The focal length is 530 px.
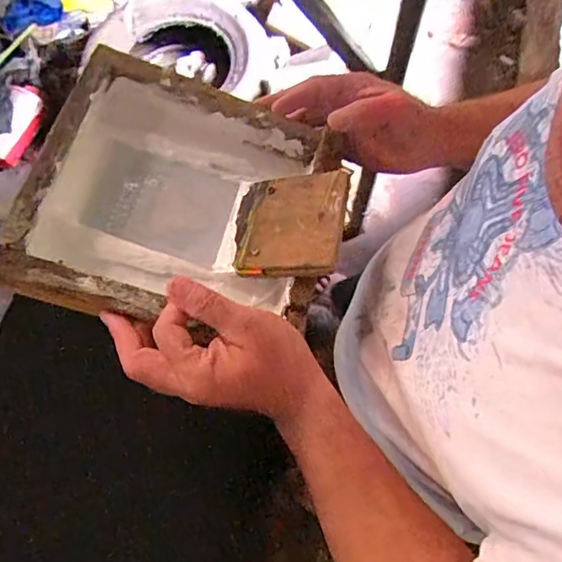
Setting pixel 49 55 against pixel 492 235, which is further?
pixel 49 55

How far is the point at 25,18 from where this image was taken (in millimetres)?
1843

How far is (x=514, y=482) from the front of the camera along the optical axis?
265 mm

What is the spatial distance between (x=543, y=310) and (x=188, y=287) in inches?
9.27

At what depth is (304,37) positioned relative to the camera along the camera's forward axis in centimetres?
171.9

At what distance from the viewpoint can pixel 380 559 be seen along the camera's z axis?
1.187ft

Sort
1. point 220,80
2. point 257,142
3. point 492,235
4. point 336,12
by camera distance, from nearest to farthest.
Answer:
point 492,235 → point 257,142 → point 336,12 → point 220,80

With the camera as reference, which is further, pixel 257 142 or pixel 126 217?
pixel 257 142

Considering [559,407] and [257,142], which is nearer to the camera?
[559,407]

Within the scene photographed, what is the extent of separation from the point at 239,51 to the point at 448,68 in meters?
0.828

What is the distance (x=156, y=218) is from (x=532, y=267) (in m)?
0.335

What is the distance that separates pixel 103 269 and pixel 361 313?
23.9 centimetres

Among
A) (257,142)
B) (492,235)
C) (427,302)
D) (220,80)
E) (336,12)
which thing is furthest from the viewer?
(220,80)

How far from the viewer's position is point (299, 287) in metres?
0.455

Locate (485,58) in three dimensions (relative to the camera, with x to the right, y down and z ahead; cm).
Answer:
(75.8, -82.3, 196.3)

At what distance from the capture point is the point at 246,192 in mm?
523

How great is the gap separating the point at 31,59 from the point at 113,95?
5.087 ft

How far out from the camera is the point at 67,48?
1.874 metres

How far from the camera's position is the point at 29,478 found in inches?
22.57

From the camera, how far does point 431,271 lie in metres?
0.419

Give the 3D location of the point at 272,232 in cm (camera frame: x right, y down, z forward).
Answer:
(-0.8, -4.3, 47.7)

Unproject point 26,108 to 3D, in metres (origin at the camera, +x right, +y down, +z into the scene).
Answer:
(-0.840, -0.568, 1.751)

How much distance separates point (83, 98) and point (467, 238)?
0.354 m
